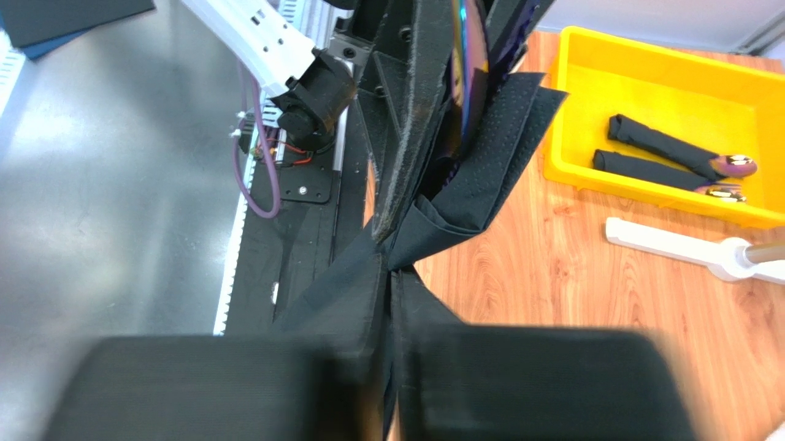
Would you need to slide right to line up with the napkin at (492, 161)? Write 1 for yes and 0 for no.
1
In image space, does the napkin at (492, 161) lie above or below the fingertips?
above
